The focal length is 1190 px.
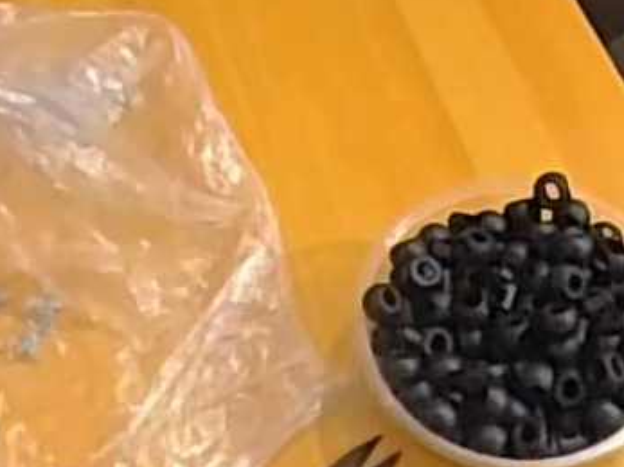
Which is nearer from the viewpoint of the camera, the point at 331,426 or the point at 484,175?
the point at 331,426

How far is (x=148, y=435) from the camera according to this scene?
55.3 cm

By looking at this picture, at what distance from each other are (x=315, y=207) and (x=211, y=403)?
124mm

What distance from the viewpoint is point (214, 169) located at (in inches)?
24.17

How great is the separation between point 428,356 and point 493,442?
0.047m

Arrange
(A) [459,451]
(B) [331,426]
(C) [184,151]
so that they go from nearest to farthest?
(A) [459,451] → (B) [331,426] → (C) [184,151]

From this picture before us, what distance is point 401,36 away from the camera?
68.0cm

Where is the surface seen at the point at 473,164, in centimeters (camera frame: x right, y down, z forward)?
(8.6, -3.7, 62.9)

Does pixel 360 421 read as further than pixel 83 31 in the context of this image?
No

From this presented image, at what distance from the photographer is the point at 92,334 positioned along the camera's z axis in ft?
1.942

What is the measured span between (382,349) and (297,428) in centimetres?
6.2

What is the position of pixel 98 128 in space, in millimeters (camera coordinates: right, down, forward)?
(-109, -54, 621)

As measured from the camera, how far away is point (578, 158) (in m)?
0.623

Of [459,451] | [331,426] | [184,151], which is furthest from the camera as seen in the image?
[184,151]

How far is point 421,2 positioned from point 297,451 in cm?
28.4

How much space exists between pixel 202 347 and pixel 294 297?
2.01 inches

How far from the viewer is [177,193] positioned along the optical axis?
58.6cm

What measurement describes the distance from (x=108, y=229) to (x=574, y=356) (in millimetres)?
228

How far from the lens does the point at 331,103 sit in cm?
66.2

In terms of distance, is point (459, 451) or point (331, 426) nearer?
point (459, 451)

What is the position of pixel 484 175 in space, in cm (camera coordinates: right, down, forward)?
(9.1, -3.1, 62.4)

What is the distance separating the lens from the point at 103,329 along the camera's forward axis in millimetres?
594

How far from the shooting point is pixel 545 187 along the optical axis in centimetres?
54.7
